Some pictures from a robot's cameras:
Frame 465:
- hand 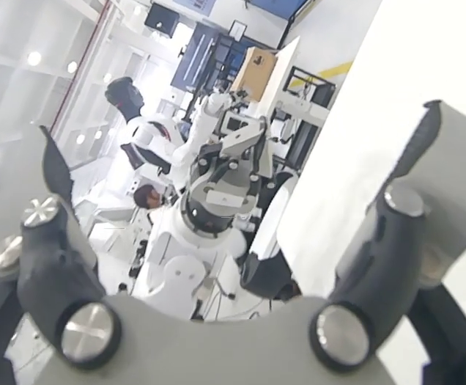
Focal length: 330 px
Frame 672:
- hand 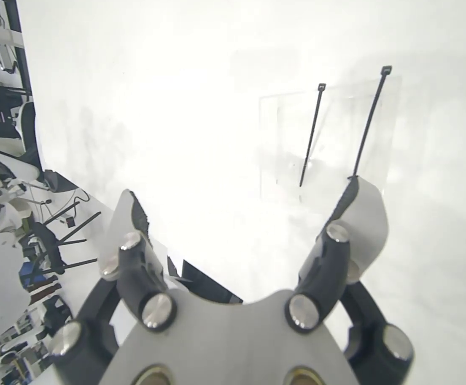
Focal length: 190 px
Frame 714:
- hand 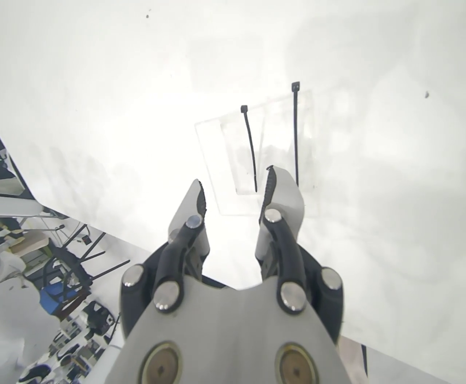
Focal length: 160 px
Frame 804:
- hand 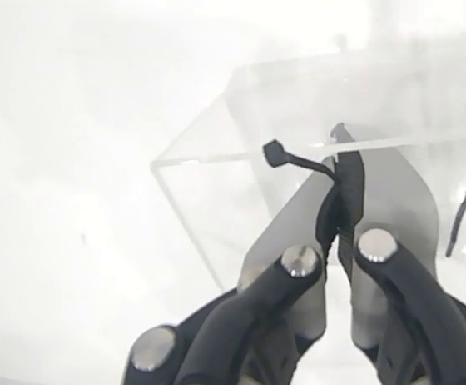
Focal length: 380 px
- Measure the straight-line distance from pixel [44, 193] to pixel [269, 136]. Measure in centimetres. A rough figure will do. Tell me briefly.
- Straight line: 11 cm.
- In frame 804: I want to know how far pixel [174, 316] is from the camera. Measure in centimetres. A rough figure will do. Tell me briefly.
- That's 24 cm.
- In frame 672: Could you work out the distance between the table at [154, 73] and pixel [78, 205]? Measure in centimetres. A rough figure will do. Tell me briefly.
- 241 cm or so.
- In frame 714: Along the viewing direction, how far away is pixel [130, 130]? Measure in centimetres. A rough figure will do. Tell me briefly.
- 23 cm.
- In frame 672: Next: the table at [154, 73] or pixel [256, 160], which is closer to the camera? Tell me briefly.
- Pretty sure it's pixel [256, 160].
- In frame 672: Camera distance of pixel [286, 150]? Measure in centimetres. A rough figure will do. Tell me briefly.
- It's about 19 cm away.
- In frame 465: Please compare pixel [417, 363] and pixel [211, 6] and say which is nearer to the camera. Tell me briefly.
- Pixel [417, 363] is nearer the lens.
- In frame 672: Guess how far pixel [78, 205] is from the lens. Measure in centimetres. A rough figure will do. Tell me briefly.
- 213 cm or so.
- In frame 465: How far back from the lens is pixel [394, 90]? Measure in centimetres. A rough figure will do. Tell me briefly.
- 43 cm or so.
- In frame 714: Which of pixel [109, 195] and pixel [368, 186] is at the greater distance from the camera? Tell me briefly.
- Farther: pixel [109, 195]
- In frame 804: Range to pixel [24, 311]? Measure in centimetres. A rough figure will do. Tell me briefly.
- I'd say 29 cm.
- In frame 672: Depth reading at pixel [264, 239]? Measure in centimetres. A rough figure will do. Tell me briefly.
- Roughly 24 cm.
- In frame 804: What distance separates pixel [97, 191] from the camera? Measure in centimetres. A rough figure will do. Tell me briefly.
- Close to 19 cm.
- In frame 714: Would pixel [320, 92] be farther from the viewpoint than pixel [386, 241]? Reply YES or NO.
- NO
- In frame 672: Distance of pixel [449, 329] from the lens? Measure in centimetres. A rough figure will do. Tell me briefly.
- Roughly 16 cm from the viewpoint.
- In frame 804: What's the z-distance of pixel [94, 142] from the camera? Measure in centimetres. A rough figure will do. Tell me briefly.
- 17 cm.
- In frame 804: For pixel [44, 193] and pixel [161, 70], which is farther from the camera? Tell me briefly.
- Pixel [44, 193] is further.
